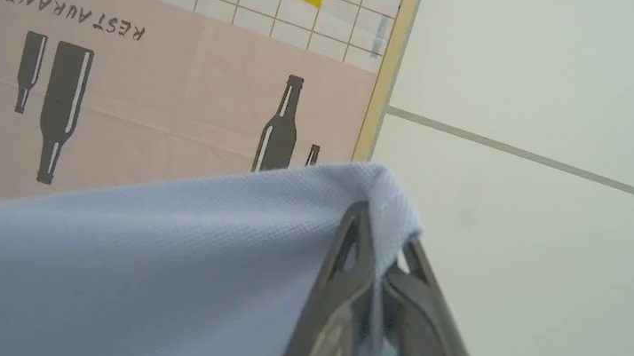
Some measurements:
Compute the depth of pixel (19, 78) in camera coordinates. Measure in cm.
59.9 centimetres
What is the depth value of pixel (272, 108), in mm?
606 millimetres
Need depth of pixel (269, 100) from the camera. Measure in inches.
23.8 inches
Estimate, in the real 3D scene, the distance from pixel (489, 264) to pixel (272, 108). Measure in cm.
46.5 centimetres
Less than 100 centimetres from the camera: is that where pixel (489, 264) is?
yes
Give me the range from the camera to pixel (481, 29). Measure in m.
0.663 metres
